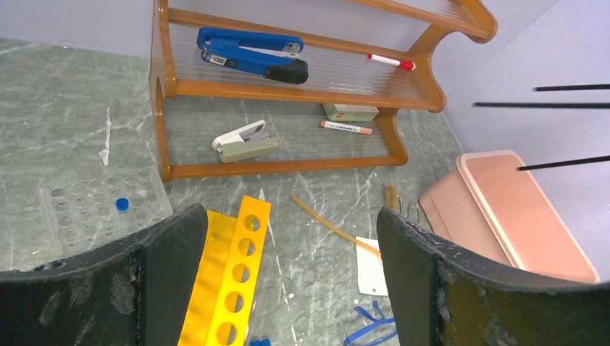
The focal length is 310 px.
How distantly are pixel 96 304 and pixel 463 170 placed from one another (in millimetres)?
576

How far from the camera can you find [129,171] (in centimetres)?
42.2

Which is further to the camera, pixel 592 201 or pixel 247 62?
pixel 592 201

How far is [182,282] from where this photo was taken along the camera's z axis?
0.119 meters

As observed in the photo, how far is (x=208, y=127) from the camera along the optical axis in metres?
0.542

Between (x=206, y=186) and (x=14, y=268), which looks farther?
(x=206, y=186)

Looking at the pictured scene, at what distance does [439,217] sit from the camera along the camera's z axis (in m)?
0.596

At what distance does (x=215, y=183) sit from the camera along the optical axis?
49.6 cm

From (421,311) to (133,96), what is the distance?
0.552 meters

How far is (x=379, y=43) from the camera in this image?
24.13 inches

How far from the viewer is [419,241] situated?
0.099 metres

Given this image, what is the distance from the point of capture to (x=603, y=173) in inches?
25.38

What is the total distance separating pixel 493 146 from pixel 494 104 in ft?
0.361

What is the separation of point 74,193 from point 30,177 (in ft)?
0.182

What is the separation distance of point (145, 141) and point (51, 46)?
0.719 ft

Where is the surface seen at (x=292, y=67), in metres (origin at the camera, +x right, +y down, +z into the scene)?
(-0.018, -0.145, 0.433)

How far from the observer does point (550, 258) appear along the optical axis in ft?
1.996

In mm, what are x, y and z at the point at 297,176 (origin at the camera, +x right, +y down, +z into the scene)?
(-14, 7, 572)

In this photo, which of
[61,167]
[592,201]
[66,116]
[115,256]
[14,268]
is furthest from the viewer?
[592,201]

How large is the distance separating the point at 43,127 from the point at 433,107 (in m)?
0.628

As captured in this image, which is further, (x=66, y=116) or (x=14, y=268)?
(x=66, y=116)

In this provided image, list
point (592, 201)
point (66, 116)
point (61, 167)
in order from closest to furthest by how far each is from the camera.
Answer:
point (61, 167), point (66, 116), point (592, 201)

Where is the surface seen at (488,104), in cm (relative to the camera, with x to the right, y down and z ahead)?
(49.8, -18.5, 84.5)
